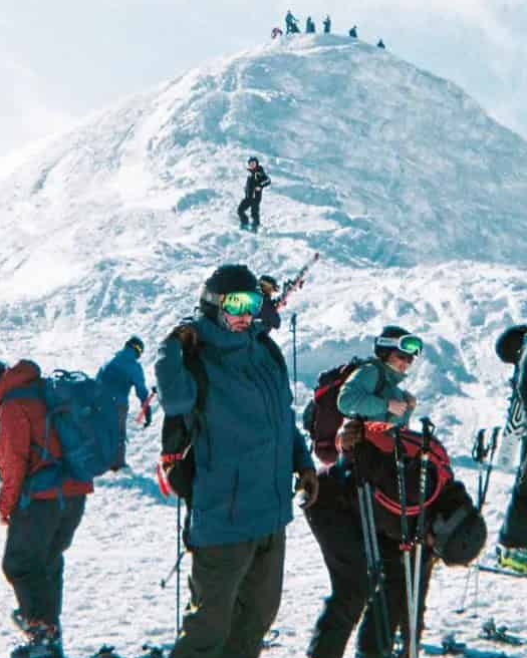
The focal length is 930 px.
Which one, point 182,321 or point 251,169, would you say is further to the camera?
point 251,169

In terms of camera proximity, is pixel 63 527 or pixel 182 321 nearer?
pixel 182 321

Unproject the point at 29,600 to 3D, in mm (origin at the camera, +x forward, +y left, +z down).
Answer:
(5914, 1431, 1637)

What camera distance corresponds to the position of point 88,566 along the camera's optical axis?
9165 mm

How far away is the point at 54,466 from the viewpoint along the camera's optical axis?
19.3 feet

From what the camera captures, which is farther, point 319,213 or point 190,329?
point 319,213

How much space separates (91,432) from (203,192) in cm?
2612

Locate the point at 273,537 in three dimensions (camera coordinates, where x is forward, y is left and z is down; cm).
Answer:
(467, -5, 99)

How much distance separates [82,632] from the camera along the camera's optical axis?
6.80 m

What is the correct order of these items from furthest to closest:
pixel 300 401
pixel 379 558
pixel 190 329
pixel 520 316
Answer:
pixel 520 316
pixel 300 401
pixel 379 558
pixel 190 329

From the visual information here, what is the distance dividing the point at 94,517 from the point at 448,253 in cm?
2361

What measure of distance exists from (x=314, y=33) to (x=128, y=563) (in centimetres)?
5379

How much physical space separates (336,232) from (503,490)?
17.3 meters

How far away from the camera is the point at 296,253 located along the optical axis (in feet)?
80.4

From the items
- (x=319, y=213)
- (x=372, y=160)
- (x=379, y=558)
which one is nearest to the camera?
(x=379, y=558)

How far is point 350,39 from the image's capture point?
5737cm

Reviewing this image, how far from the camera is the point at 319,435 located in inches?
232

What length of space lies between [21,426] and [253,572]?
1885mm

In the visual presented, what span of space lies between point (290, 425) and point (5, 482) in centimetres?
207

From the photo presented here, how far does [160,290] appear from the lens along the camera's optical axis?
70.5ft

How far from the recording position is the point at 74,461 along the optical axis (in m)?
5.92

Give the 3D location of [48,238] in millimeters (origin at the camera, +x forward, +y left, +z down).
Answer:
(29690, 6911, -2927)

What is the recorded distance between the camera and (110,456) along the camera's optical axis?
19.9ft
